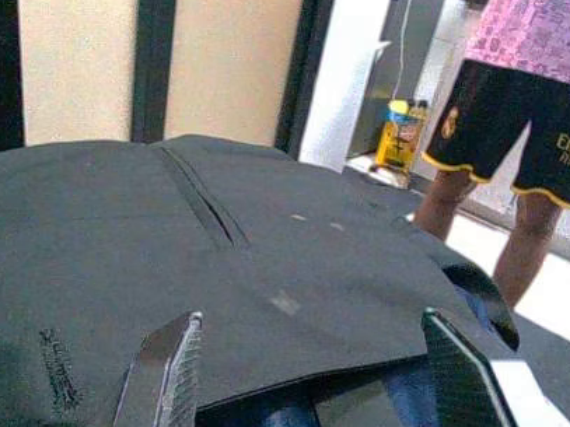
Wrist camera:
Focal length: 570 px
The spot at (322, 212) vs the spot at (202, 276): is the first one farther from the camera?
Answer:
Yep.
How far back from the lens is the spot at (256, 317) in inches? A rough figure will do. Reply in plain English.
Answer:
7 inches from the camera.
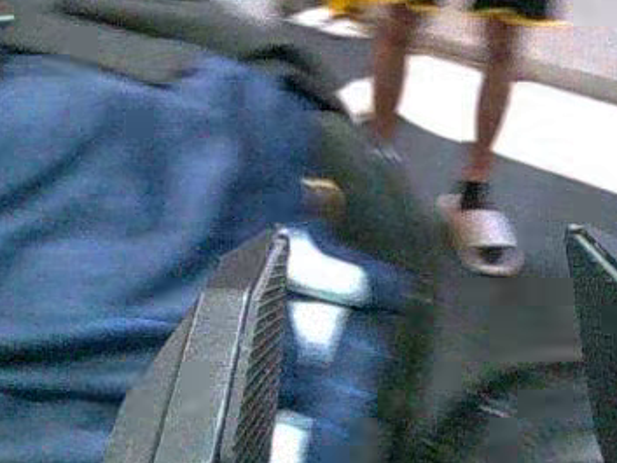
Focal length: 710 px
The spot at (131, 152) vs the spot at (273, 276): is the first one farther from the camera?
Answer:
Yep.
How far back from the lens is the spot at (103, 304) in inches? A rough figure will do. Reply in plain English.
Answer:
9 inches from the camera.
